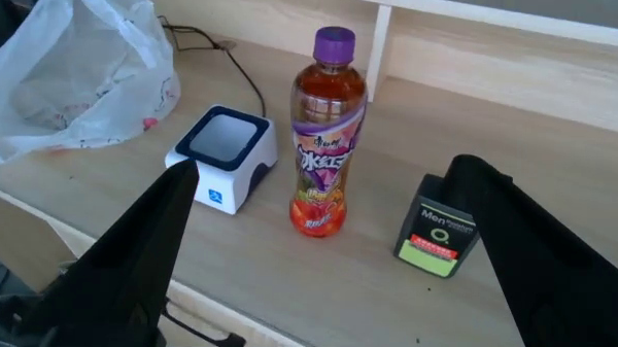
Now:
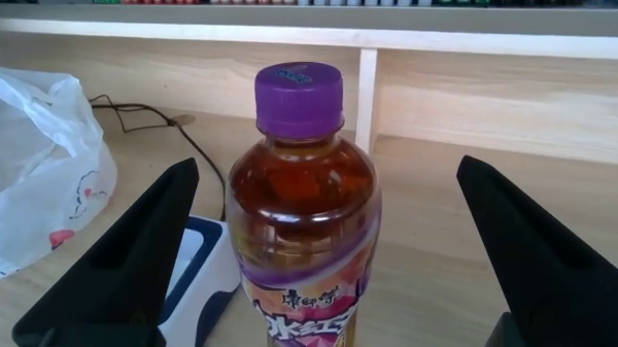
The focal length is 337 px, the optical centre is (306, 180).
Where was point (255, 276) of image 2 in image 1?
[302, 128]
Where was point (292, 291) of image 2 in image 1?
[319, 137]
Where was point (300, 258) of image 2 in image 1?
[325, 119]
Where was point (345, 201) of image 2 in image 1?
[348, 96]
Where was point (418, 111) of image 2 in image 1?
[420, 59]
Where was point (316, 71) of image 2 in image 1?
[343, 34]
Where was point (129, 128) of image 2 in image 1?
[182, 47]
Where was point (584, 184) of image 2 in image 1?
[535, 131]
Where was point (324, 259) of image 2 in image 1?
[336, 121]
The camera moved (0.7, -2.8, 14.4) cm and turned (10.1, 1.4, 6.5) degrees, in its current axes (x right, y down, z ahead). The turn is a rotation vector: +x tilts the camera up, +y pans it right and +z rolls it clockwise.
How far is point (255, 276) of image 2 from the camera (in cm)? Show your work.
Same point in image 1: (302, 128)
Lens distortion: small
With the camera's turn undone = (302, 128) rotated by (-10.1, -1.4, -6.5) degrees = (291, 189)
Parallax in y = 189 − 276 = -87 px
Pixels from centre = 189 − 180 = 9 px
Depth = (focal length × move down − pixels from centre × move ahead) / parallax = (337 × (-2.8) − 9 × 14.4) / (-87) = (-943.6 − 129.6) / (-87) = -1073.2 / (-87) = 12.3 cm
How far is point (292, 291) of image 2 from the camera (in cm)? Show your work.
Same point in image 1: (319, 137)
Lens distortion: small
With the camera's turn undone = (319, 137) rotated by (-10.1, -1.4, -6.5) degrees = (309, 196)
Parallax in y = 196 − 291 = -95 px
Pixels from centre = 196 − 180 = 16 px
Depth = (focal length × move down − pixels from centre × move ahead) / parallax = (337 × (-2.8) − 16 × 14.4) / (-95) = (-943.6 − 230.4) / (-95) = -1174 / (-95) = 12.4 cm
